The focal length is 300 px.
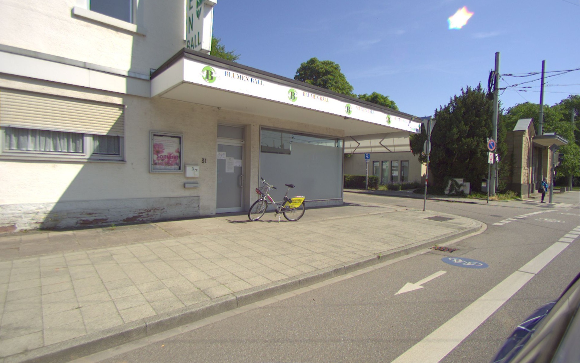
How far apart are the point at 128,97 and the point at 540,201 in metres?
22.0

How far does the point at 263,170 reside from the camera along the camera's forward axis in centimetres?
991

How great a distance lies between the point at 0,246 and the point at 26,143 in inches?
85.8

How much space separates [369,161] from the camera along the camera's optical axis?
29501mm

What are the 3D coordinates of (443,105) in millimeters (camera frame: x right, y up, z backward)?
(11262, 5003, -21493)

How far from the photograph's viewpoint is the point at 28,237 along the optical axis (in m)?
5.68

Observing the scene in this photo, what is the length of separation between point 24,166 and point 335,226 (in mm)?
7016

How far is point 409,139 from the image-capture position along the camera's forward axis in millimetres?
22693

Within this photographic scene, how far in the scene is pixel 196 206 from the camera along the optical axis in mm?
8401

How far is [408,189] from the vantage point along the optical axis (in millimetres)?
23077

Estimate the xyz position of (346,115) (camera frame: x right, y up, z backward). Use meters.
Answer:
(1.85, 1.84, -9.10)

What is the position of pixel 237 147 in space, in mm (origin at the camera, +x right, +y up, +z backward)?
(-1501, 902, -9247)

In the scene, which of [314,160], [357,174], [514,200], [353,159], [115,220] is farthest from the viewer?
[353,159]

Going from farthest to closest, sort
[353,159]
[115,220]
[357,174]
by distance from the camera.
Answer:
[353,159] → [357,174] → [115,220]

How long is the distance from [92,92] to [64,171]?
1.78 m

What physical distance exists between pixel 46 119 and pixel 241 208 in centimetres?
455

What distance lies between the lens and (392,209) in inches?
465

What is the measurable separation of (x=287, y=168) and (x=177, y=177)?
3859 millimetres

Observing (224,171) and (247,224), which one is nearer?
(247,224)

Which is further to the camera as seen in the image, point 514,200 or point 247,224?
point 514,200

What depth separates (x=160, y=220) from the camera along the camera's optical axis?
7591mm

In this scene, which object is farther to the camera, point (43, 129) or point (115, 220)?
point (115, 220)

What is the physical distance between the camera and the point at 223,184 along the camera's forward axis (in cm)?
923
